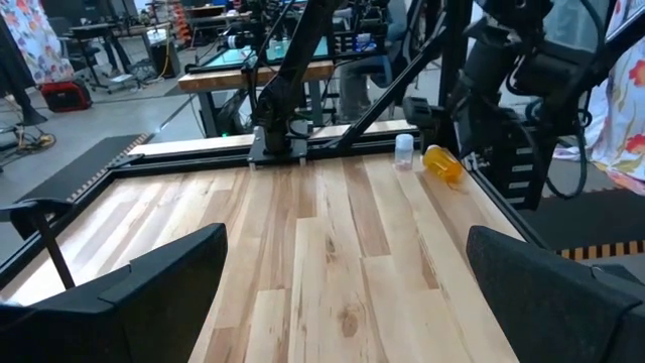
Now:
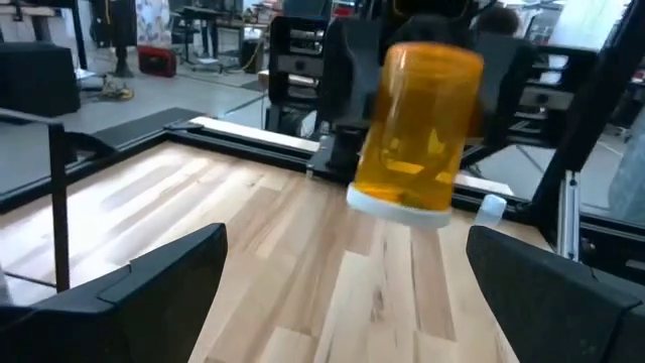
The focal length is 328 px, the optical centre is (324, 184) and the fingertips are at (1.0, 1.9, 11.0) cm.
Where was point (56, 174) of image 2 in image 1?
[45, 230]
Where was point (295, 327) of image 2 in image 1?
[272, 286]
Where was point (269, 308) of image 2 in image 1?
[249, 280]
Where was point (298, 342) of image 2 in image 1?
[277, 296]
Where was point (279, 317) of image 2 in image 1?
[258, 283]
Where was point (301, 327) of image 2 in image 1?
[276, 285]
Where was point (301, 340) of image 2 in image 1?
[279, 294]
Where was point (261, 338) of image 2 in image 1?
[249, 303]
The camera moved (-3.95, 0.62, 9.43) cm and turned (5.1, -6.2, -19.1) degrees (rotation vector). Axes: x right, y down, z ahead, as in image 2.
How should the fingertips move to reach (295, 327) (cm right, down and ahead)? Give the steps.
Match in image 1: (272, 286)
Lens distortion: small
With the camera's turn undone = (272, 286) rotated by (-5.1, 6.2, 19.1) degrees = (271, 299)
Shift in y = 299 − 327 = -28 px
Pixels from centre = 299 − 184 = 115 px
Depth = (focal length × move down − pixels from centre × move ahead) / shift = (328 × 0.62 − 115 × 9.43) / (-28) = (203.36 − 1084.45) / (-28) = -881.09 / (-28) = 31.5 cm
Right of the camera ≈ -2.8 cm
Down from the camera ≈ 13.9 cm
From the fingertips = (right, down, depth) − fingertips = (-2.8, 13.9, 31.5) − (1.0, 1.9, 11.0) = (-3.8, 12.0, 20.5) cm
If I closed now, would that point be between the fingertips? no
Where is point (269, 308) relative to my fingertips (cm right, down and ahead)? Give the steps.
Match in image 1: (249, 280)
Lens distortion: small
With the camera's turn undone = (249, 280) rotated by (-5.1, 6.2, 19.1) degrees = (252, 285)
Shift in y = 285 − 308 = -23 px
Pixels from centre = 285 − 184 = 101 px
Depth = (focal length × move down − pixels from centre × move ahead) / shift = (328 × 0.62 − 101 × 9.43) / (-23) = (203.36 − 952.43) / (-23) = -749.07 / (-23) = 32.6 cm
Right of the camera = (x − centre x) × depth / focal length = (269 − 324) × 32.6 / 328 = -5.5 cm
Down from the camera = (y − centre y) × depth / focal length = (308 − 184) × 32.6 / 328 = 12.3 cm
From the fingertips = (right, down, depth) − fingertips = (-5.5, 12.3, 32.6) − (1.0, 1.9, 11.0) = (-6.5, 10.4, 21.6) cm
If I closed now, would that point be between the fingertips? no
